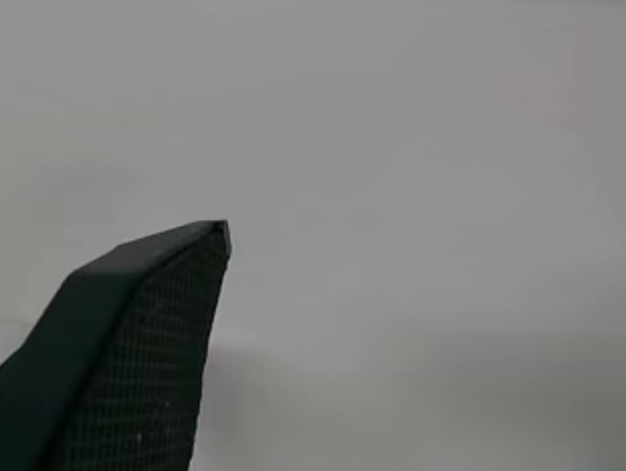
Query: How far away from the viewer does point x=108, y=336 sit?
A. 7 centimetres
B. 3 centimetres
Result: A.
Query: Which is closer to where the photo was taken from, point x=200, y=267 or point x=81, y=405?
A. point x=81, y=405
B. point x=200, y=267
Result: A.
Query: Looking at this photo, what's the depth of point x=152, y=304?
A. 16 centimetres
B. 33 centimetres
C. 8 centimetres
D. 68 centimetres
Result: C.
